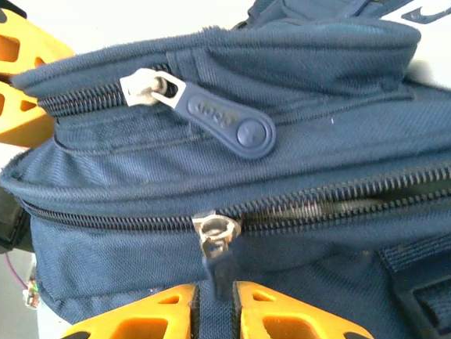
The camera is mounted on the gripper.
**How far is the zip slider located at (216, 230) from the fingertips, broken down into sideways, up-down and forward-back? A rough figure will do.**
Left by 0 centimeters, then up by 2 centimeters, then forward by 1 centimeter.

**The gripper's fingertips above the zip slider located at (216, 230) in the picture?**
No.

